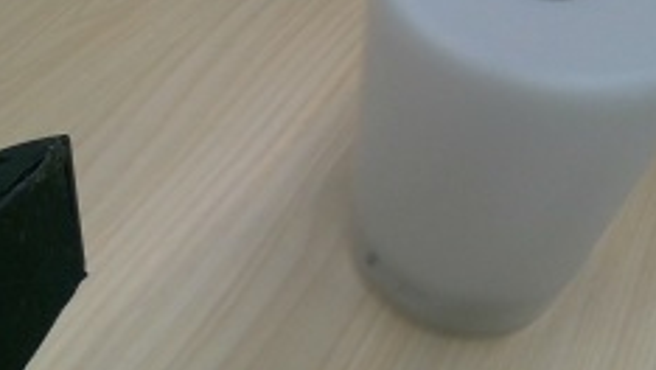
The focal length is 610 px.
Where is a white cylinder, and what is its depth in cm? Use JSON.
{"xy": [548, 37], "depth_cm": 12.7}
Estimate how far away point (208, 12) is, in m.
0.317
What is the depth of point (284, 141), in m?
0.262
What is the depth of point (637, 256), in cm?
22.8
